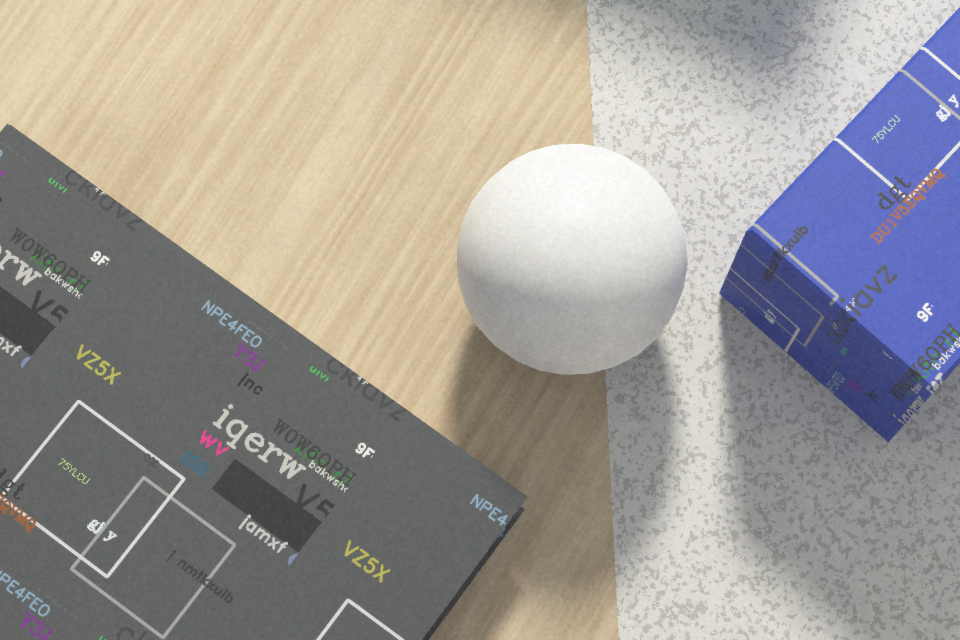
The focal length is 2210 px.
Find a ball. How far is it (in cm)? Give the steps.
Location: (571, 259)
Endpoints: (457, 259), (686, 259)
Apparent size = 686 - 457 = 229 px
Actual size ~ 4.2 cm
Depth = focal length * actual size / apparent size = 2210 * 4.2 / 229 = 40.5 cm
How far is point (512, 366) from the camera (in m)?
0.428
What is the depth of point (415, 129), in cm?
44.1
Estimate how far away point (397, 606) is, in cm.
40.1
